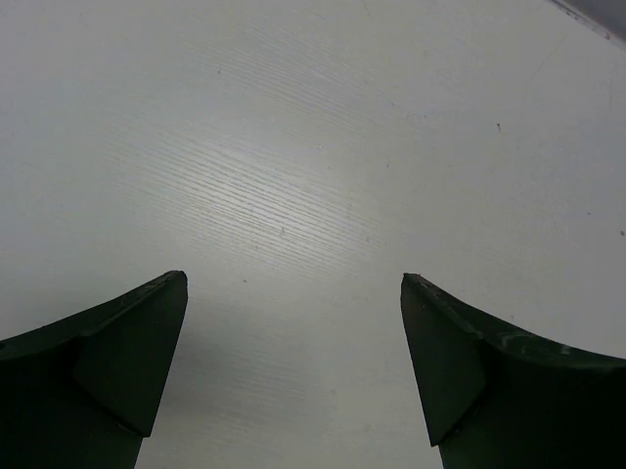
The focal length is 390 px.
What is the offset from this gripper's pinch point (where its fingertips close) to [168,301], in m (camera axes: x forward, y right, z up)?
(-0.017, -0.042, -0.005)

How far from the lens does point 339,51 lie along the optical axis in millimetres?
353

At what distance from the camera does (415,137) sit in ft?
1.22

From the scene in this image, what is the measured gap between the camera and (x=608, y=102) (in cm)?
44.8

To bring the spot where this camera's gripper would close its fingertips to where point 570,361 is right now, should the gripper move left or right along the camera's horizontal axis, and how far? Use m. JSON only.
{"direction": "right", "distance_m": 0.050}

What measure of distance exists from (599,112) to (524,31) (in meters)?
0.13

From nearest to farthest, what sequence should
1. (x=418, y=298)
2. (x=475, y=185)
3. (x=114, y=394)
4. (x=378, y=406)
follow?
(x=114, y=394) → (x=418, y=298) → (x=378, y=406) → (x=475, y=185)

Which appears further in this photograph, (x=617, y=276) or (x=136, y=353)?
(x=617, y=276)

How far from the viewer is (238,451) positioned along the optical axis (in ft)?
1.01

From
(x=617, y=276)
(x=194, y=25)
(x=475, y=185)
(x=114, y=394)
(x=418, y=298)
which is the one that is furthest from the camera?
(x=617, y=276)

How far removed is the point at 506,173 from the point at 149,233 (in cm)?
35.3

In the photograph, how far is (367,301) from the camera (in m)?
0.35

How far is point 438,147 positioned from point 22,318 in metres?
0.38

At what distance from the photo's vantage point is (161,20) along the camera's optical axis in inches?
12.21

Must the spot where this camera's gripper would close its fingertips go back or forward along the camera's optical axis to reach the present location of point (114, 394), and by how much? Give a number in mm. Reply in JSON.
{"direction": "back", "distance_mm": 53}

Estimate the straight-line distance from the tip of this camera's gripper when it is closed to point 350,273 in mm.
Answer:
201

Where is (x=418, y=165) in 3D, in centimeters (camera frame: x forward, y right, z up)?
(37.0, 10.9, 7.0)

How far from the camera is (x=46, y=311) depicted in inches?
10.88

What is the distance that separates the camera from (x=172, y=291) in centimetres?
13.5

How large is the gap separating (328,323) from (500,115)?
0.28m

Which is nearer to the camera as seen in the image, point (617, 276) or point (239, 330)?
point (239, 330)

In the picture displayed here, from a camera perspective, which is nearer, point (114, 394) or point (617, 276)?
point (114, 394)

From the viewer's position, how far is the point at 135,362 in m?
0.11

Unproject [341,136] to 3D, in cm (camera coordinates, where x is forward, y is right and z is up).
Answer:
(35.0, 3.3, 9.3)

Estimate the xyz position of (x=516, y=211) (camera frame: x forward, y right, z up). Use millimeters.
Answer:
(402, 223, 28)

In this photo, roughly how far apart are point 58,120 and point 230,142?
0.420ft

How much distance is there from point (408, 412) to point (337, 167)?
235 millimetres
